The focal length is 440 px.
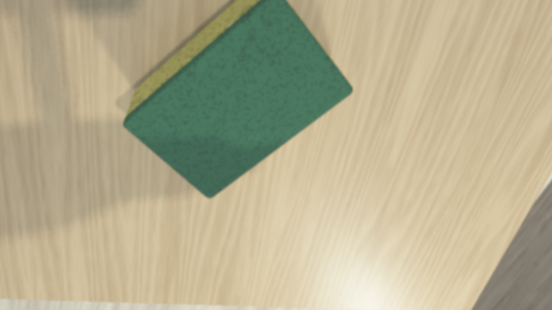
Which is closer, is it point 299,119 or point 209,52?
point 209,52

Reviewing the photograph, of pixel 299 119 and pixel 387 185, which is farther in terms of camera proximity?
pixel 387 185

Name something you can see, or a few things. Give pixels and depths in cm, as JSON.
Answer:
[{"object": "sponge", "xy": [236, 91], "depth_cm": 18.7}]

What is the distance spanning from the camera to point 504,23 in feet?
0.750

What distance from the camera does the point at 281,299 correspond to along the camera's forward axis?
31.5cm

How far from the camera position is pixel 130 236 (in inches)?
10.58

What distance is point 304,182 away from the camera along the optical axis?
0.264 meters

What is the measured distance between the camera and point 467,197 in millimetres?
288

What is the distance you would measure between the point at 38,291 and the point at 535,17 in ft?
1.095

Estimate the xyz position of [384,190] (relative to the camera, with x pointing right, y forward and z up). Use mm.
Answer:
(68, 276, -22)

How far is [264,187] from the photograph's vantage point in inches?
10.34

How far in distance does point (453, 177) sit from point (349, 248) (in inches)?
3.20

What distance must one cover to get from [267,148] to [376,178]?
3.72 inches

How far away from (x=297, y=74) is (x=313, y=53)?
0.011m

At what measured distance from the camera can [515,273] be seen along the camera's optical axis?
68.75 inches

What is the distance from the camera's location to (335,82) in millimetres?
191

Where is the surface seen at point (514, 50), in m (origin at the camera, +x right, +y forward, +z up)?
(0.128, 0.237, 0.056)
